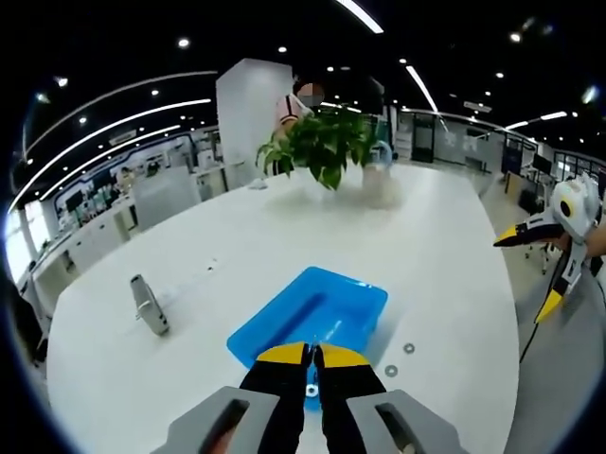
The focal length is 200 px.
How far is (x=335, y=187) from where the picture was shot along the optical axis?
0.597 meters

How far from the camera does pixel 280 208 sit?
2.189 ft

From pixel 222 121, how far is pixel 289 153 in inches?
131.62

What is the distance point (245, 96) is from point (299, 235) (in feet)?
10.469

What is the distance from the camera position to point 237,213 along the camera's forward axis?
0.671 meters

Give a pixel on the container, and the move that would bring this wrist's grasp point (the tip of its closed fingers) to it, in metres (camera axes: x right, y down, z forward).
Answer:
(374, 288), offset (0.075, -0.004, 0.130)

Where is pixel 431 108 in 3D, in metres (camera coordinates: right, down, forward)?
(3.331, -3.922, 3.908)

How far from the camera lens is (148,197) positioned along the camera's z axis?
1.008 m

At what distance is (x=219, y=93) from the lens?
2.581 metres

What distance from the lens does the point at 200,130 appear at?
12.516ft

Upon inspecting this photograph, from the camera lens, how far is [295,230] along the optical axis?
0.521m

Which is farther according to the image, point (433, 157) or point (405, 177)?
point (433, 157)

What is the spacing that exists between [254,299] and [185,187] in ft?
4.215

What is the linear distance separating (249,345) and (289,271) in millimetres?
182

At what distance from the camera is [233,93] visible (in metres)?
2.449

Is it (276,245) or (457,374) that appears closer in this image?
(457,374)

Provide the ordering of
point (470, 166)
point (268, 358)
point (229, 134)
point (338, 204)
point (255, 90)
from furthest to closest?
point (470, 166)
point (229, 134)
point (255, 90)
point (338, 204)
point (268, 358)

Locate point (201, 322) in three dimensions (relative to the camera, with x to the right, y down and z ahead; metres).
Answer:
(-0.183, 0.123, 0.273)
